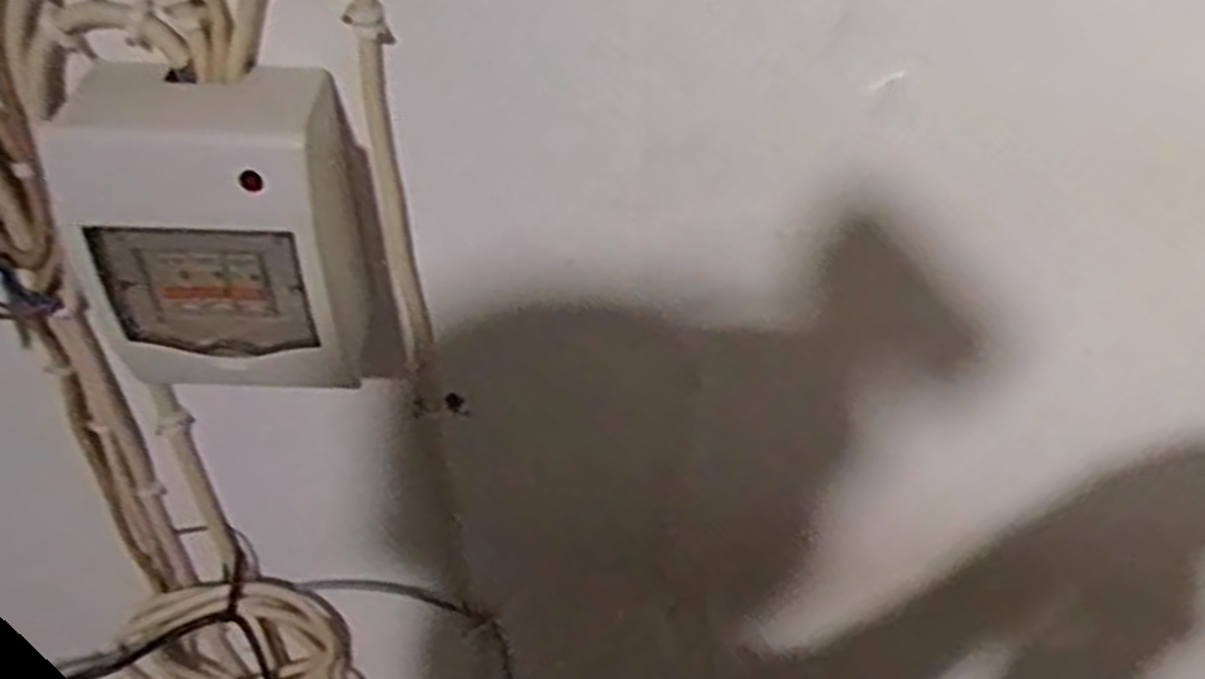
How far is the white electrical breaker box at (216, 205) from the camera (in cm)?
57.6
